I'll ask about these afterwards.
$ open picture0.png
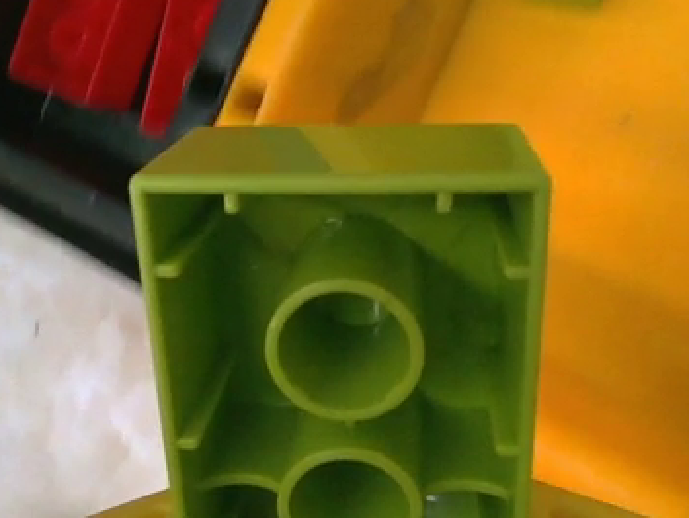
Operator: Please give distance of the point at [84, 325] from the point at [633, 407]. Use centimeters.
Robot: Roughly 16.5cm in a straight line.
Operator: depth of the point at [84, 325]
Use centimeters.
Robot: That's 24.6cm.
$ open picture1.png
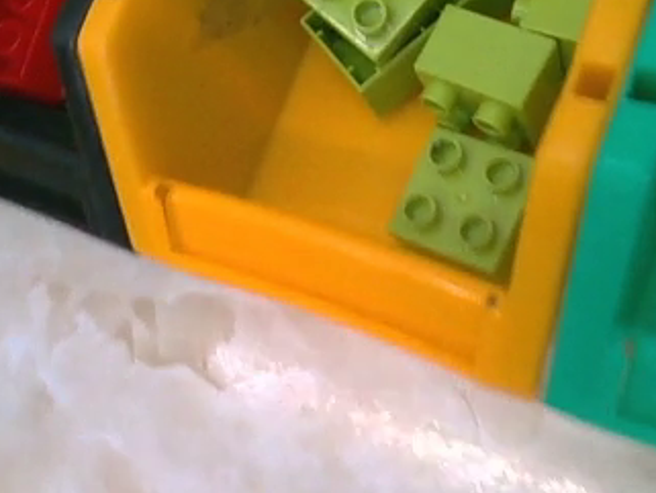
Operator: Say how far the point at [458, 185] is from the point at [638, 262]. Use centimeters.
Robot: Around 6.1cm, point to point.
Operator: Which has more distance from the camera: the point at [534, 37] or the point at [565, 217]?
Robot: The point at [534, 37], it's more distant.
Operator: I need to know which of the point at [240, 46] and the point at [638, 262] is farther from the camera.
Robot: I think the point at [240, 46].
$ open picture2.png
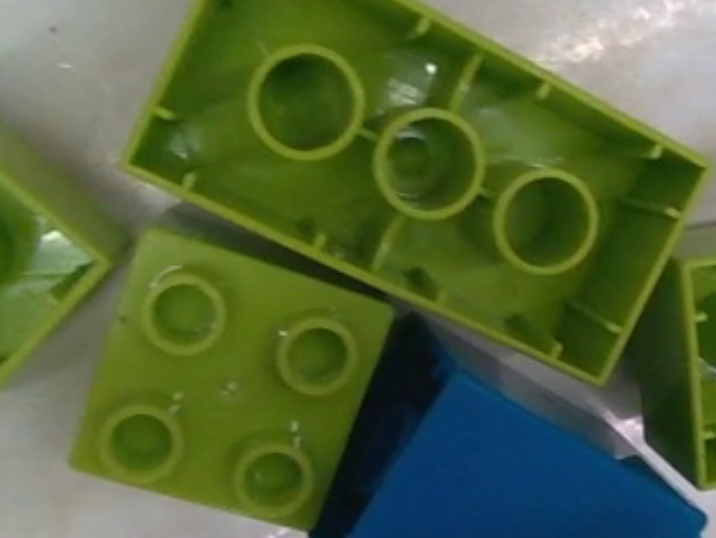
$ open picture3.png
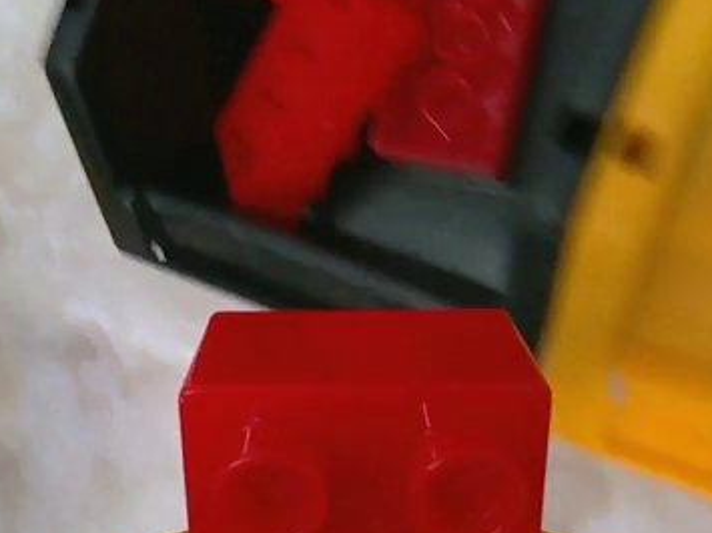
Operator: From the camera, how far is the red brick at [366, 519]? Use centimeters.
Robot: It's about 6.6cm away.
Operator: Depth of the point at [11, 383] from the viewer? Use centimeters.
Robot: Maybe 26.6cm.
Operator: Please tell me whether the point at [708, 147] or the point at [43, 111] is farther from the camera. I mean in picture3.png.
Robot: The point at [43, 111], by depth.
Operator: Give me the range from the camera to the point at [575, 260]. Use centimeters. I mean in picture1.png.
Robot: The depth is 15.2cm.
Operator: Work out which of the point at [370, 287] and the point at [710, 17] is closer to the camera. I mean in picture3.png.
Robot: The point at [710, 17] is closest.
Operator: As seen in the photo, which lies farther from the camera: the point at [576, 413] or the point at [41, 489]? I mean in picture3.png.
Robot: It would be the point at [41, 489].
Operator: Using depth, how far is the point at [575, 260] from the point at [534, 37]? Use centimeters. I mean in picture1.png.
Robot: Best guess: 7.1cm.
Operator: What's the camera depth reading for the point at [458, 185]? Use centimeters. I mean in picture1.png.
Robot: 21.1cm.
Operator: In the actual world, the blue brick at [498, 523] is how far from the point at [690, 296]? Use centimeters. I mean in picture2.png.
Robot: About 3.9cm, straight-line.
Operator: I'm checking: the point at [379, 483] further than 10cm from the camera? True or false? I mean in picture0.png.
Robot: false
